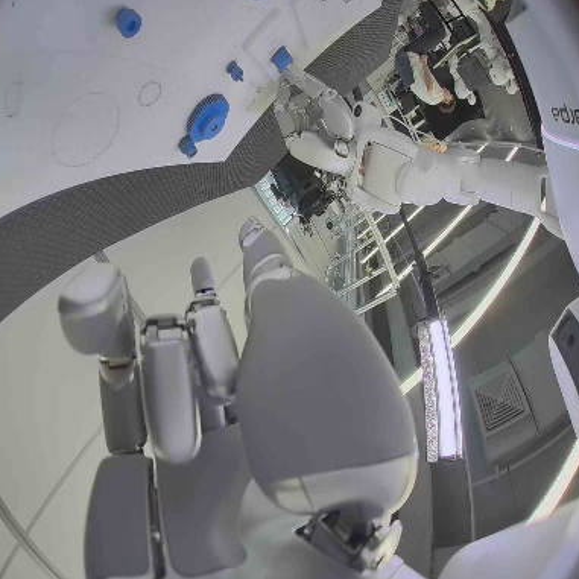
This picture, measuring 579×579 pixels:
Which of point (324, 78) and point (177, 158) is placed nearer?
point (177, 158)

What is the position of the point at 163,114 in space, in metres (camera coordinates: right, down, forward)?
(-0.130, -0.156, 0.167)

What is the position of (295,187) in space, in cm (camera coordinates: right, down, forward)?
(7.6, -84.1, 204.9)

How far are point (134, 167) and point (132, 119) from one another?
0.07m

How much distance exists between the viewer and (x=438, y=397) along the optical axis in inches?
20.51

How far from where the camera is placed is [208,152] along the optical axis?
1.060ft

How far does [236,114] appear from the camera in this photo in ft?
0.92

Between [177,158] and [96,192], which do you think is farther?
[177,158]

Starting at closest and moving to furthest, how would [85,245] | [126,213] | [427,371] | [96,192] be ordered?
1. [96,192]
2. [85,245]
3. [126,213]
4. [427,371]

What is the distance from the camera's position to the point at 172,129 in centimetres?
19.9

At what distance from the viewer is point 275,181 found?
2121 mm

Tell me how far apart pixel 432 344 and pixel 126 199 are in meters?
0.85

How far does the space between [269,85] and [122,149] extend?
236mm

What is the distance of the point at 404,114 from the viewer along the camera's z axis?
357.2cm

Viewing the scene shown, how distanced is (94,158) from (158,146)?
0.291 ft

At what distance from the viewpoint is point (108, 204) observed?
198 mm

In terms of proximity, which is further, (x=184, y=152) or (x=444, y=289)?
(x=444, y=289)

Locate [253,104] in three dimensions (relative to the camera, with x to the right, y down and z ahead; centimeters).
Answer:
(-5.2, -24.7, 28.8)

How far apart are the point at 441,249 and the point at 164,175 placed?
170.97 inches

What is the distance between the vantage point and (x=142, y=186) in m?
0.24

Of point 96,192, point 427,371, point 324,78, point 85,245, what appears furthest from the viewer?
point 427,371

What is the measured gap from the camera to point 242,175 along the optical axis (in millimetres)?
590

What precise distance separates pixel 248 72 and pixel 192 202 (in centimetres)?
31.4
